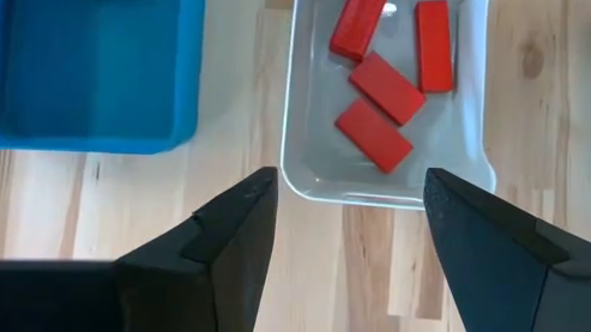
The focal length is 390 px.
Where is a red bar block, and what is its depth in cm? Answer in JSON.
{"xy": [433, 20], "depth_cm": 31.7}
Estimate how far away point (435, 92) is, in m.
0.324
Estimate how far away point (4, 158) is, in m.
0.329
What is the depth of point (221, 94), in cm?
33.2
